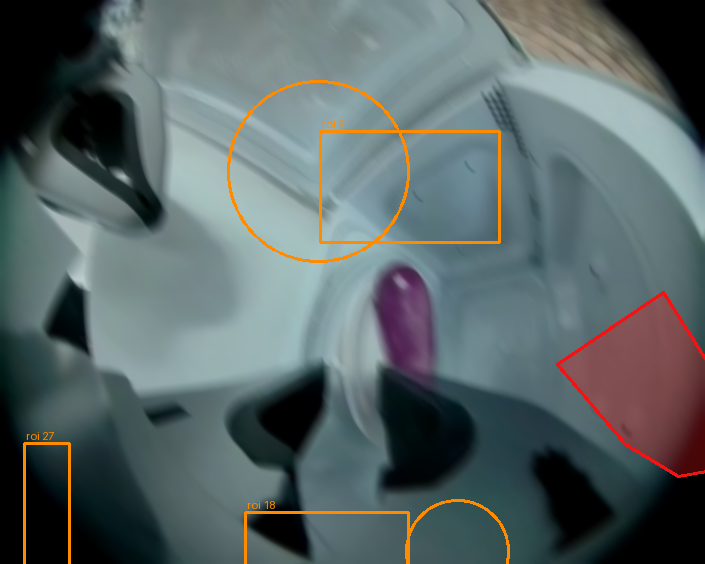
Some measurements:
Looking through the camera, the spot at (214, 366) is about 4.2 inches away.
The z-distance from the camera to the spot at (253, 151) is 5.7 inches.
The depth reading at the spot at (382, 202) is 6.5 inches.
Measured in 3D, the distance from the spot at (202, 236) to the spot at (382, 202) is 7.2 inches.
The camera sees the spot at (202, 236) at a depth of 4.8 inches.
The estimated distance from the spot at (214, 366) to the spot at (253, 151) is 8.9 inches.
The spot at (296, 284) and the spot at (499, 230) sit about 10.2 inches from each other.
